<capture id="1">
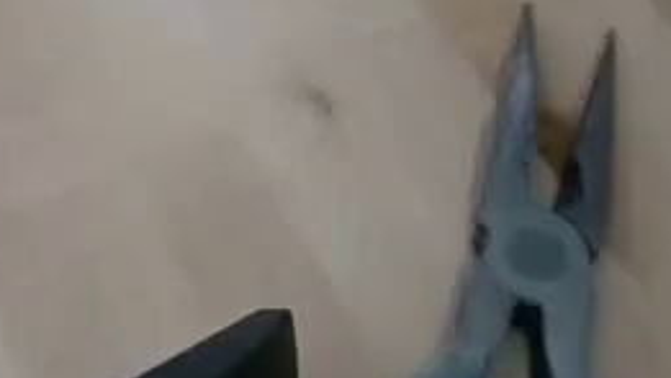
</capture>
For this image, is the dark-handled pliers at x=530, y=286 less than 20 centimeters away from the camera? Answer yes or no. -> Yes.
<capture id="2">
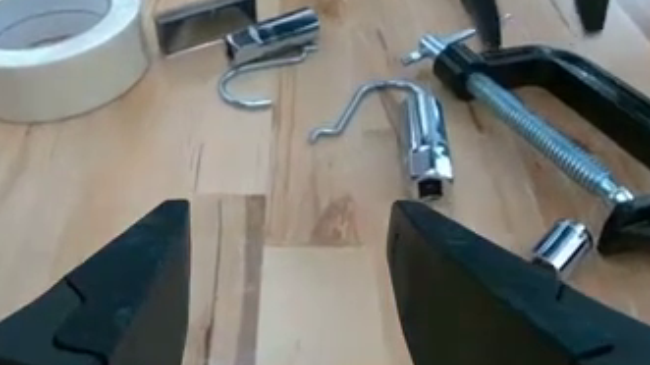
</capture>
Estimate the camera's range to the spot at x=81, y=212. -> Roughly 28.2 centimeters.
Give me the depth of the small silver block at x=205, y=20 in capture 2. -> Depth: 37.8 centimeters.
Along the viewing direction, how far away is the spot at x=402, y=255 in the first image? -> I'd estimate 13.1 centimeters.
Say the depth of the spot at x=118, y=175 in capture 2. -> 30.0 centimeters or so.
